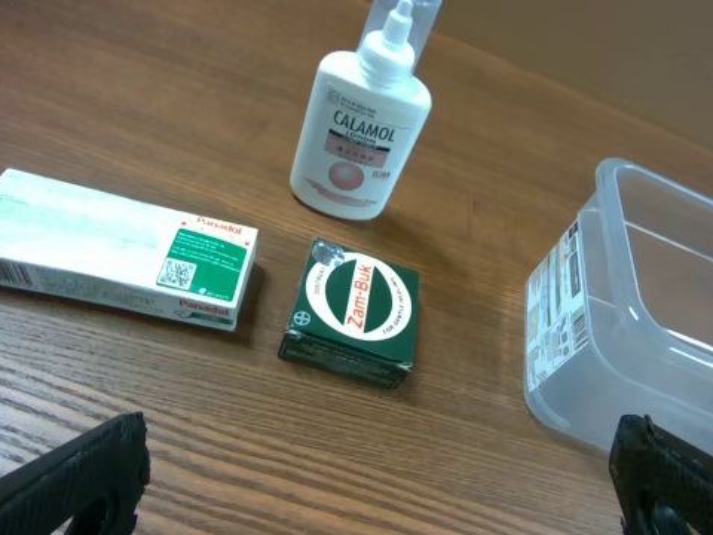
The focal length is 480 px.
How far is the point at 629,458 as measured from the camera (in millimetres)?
86

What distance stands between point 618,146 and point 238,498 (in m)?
0.507

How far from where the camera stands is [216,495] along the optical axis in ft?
0.636

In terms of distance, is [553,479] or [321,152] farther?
[321,152]

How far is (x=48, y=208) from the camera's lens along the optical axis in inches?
8.79

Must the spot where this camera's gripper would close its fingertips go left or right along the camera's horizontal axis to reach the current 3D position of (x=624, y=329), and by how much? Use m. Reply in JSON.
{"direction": "right", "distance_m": 0.101}

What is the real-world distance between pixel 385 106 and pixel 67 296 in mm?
174

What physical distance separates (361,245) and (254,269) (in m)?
0.070

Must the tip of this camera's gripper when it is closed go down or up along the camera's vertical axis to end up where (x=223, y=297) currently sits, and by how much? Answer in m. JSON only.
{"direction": "up", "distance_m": 0.020}

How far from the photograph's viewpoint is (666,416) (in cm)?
21.2

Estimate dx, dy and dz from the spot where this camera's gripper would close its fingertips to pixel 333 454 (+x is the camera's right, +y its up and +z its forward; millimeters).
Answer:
(-14, -50, 121)

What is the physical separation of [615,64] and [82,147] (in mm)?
546

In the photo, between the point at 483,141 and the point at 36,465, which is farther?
the point at 483,141

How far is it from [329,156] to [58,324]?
0.511 ft

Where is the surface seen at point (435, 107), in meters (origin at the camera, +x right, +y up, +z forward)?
(0.073, 0.147, 0.440)

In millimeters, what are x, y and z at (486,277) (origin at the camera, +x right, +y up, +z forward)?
(87, -6, 317)

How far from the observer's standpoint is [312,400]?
230mm

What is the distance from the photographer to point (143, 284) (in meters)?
0.212

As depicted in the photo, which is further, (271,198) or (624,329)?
(271,198)

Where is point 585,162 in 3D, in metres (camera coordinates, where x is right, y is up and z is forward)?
(0.225, 0.102, 0.459)

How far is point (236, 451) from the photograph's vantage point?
8.13 inches

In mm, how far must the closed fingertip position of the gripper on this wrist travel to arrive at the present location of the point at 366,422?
141

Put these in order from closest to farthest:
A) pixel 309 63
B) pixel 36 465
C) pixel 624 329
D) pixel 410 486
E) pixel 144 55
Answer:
pixel 36 465 → pixel 624 329 → pixel 410 486 → pixel 144 55 → pixel 309 63

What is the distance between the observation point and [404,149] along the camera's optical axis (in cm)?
26.9

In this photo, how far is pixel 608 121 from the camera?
1.773 ft

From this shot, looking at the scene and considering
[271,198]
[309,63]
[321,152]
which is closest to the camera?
[321,152]

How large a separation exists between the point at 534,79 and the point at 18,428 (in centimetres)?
56.6
